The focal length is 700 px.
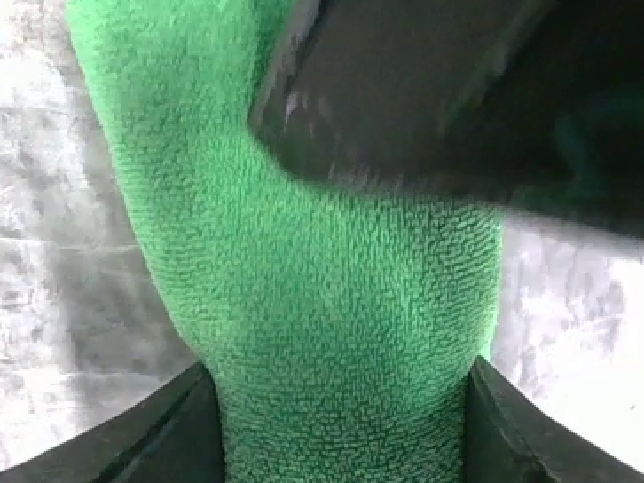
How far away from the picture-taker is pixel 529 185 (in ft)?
0.246

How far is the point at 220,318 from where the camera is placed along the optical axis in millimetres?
117

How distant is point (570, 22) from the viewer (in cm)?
6.5

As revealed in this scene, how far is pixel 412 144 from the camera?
0.276 ft

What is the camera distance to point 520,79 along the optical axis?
0.070 meters

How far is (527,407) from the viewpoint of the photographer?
108 mm

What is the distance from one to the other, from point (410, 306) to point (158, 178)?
46 millimetres

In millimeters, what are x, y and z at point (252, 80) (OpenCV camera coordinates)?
(-10, -24, 108)

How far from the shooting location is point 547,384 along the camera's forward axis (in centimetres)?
18.8

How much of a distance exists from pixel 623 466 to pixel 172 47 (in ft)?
0.283

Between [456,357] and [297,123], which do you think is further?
[456,357]

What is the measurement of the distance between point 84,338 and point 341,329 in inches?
2.48

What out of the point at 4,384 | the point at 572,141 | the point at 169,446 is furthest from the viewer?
the point at 4,384

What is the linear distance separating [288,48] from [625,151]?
47 millimetres

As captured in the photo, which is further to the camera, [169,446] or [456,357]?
[456,357]

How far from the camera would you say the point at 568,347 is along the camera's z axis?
0.613 feet

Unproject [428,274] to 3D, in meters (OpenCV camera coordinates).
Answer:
(0.018, 0.006, 0.116)
